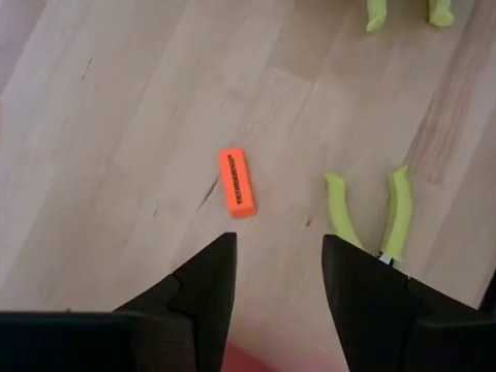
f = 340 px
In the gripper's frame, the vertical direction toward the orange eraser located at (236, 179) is down.
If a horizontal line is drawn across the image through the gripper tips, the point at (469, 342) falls below it.
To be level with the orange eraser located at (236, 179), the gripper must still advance 6.8in.
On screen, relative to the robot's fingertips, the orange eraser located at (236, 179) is higher.
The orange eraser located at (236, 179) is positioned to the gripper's left.
